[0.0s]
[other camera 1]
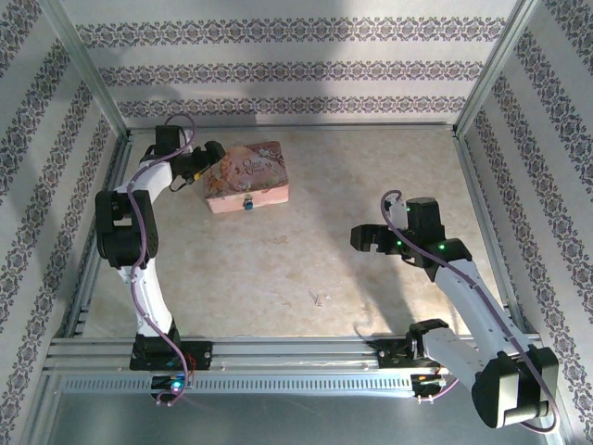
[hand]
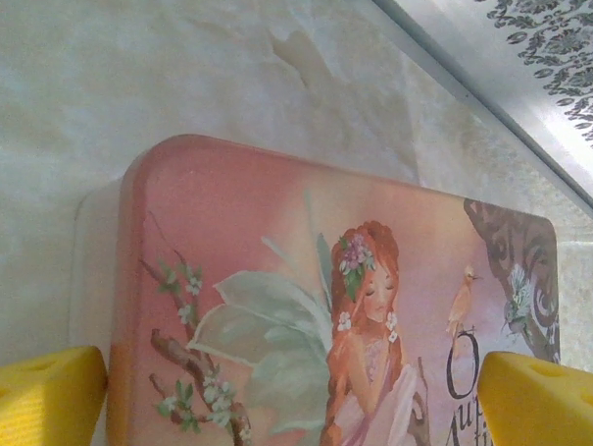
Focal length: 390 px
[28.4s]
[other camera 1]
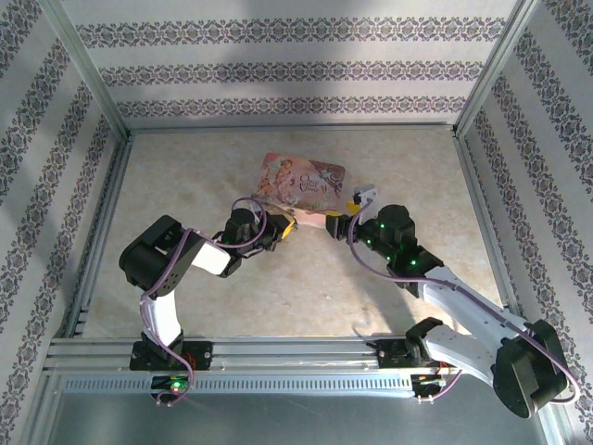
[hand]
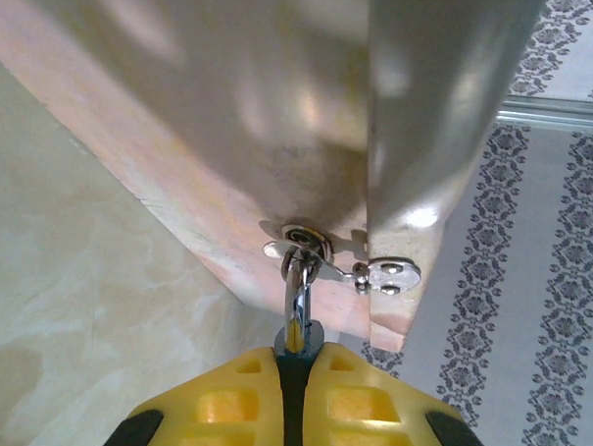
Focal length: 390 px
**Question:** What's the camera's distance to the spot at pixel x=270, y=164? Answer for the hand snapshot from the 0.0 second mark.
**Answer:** The depth is 10.3 centimeters.

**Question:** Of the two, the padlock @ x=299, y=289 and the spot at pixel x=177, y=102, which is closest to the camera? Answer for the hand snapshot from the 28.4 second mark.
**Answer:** The spot at pixel x=177, y=102 is closer to the camera.

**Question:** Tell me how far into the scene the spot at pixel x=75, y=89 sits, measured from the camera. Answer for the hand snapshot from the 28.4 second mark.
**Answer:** Close to 6.8 centimeters.

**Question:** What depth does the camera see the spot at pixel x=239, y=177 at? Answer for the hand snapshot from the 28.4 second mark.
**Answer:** It's about 7.7 centimeters away.

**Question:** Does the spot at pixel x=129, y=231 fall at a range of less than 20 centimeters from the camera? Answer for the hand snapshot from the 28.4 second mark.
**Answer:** Yes

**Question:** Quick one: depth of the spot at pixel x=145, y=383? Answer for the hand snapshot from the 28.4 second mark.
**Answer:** Somewhere near 13.7 centimeters.

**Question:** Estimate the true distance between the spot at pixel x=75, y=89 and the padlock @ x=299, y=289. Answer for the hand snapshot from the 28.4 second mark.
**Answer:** Just about 5.9 centimeters.

